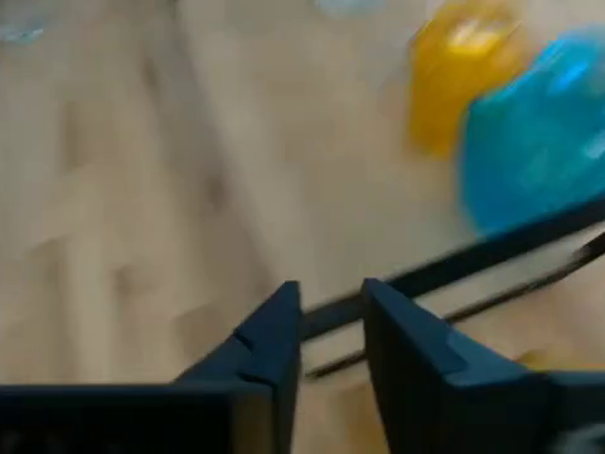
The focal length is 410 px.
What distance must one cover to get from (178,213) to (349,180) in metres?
0.17

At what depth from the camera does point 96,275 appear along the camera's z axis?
36.6 cm

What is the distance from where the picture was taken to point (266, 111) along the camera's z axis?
14.07 inches

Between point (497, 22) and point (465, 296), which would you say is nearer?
point (497, 22)

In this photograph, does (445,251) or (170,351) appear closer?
(445,251)

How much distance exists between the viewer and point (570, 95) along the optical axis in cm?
18.8

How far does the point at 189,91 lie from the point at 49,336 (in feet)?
0.90

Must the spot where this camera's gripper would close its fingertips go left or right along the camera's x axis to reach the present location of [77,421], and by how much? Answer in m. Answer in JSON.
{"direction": "left", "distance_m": 0.028}

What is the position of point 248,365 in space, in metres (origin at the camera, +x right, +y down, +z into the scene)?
(-0.008, 0.021, 0.063)

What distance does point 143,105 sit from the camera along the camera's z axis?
17.39 inches

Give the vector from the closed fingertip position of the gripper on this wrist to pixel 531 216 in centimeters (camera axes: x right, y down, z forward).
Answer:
(11.2, -2.4, 10.8)

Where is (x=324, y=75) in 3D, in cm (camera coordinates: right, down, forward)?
(1.9, -13.4, 36.5)

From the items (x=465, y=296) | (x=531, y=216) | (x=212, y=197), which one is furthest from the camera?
(x=212, y=197)

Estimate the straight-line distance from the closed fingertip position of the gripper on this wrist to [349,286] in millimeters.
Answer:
179

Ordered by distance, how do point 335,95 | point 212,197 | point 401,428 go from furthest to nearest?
point 212,197, point 335,95, point 401,428

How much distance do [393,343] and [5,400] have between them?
62 mm

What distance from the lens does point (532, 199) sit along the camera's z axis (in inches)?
8.24

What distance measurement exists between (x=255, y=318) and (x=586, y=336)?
30.5 cm

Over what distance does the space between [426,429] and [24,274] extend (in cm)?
41.8

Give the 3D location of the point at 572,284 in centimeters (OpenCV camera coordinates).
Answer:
(20.1, 4.3, 30.9)

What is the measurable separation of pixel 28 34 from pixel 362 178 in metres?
0.50

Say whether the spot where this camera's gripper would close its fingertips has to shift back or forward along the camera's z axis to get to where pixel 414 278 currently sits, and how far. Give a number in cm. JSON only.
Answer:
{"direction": "forward", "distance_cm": 3.8}

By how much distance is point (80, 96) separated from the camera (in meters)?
0.46

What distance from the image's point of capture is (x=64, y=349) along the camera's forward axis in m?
0.34

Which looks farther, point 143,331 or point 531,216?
point 143,331

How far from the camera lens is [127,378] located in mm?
324

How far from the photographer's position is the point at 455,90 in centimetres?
25.5
